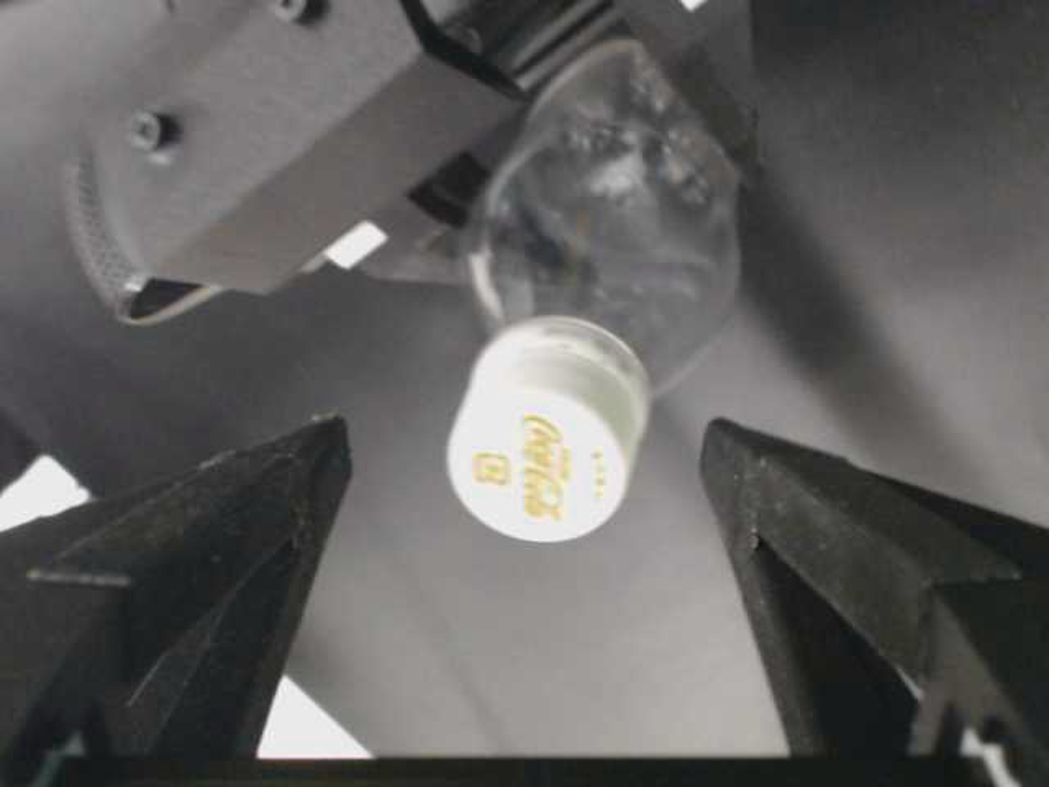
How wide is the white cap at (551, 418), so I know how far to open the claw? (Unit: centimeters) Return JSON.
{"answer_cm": 3.2}
